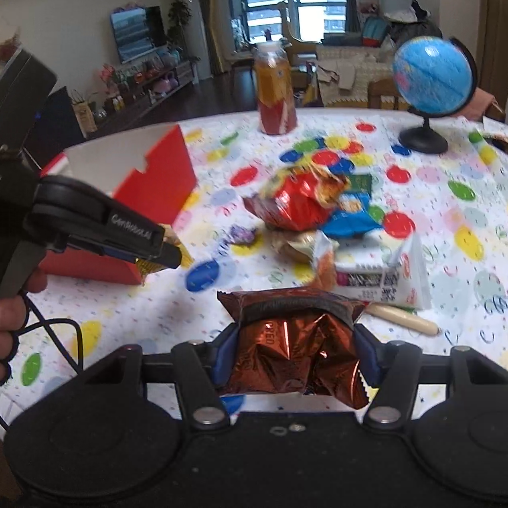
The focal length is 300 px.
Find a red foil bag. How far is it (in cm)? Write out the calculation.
Location: (296, 334)
Edges: (291, 289), (293, 392)
Span in pixels = √((293 − 291)² + (392 − 289)²) = 103 px
Actual span ≈ 4.8 cm
Depth = focal length × actual span ÷ span in pixels = 300 × 4.8 ÷ 103 = 14.0 cm
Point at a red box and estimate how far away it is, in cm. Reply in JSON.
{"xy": [160, 181], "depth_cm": 34.5}
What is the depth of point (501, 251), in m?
0.31
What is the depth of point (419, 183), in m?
0.41
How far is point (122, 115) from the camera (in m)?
2.40
